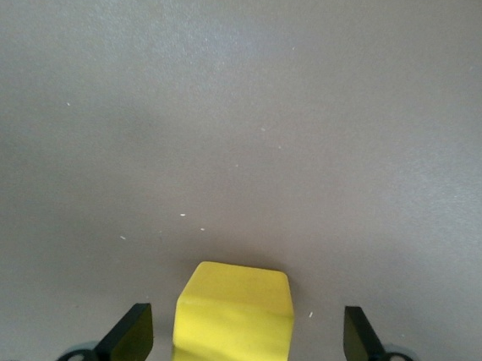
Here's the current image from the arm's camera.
Is the gap between the fingertips and the yellow block near (233, 318) smaller than 1.4cm?
No.
